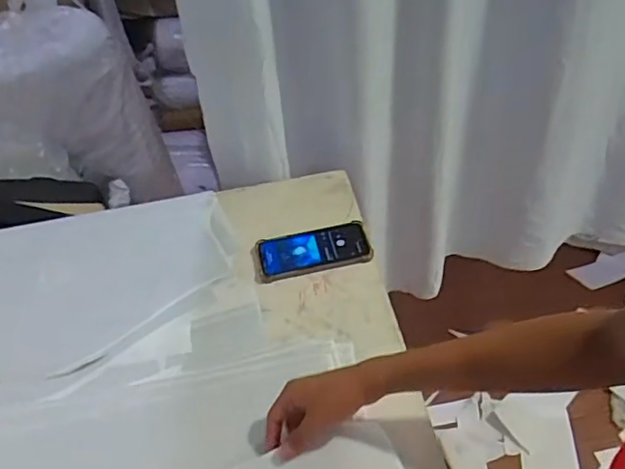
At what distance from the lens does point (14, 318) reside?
78.0 cm

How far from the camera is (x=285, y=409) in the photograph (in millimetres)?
608

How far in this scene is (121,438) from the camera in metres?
0.649

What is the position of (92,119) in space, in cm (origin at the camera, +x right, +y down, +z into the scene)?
(-57.5, -30.0, 148.6)

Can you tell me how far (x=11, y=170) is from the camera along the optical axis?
4.034 ft

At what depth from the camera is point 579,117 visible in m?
1.079

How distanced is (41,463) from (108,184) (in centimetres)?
92.9

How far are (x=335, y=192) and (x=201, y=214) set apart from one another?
224 mm

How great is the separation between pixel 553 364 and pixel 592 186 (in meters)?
0.826

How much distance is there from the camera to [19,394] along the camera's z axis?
0.706m

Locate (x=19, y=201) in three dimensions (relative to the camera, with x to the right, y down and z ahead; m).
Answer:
(-0.584, -0.066, 1.131)

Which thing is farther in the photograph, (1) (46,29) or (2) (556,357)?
(1) (46,29)

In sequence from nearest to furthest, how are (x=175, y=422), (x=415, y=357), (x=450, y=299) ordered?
(x=415, y=357) < (x=175, y=422) < (x=450, y=299)

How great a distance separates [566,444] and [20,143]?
150.3cm

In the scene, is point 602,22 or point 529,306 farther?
point 529,306

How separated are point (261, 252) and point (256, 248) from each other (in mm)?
11

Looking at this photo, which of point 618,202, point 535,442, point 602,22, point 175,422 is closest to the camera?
point 175,422

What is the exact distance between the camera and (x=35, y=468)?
24.75 inches

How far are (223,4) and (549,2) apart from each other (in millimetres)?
498

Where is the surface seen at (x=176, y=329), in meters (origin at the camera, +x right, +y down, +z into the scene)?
(-0.185, 0.130, 0.767)

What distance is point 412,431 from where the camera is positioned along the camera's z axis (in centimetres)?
60.2

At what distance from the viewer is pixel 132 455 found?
64.0 centimetres

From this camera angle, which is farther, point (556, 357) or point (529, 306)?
point (529, 306)
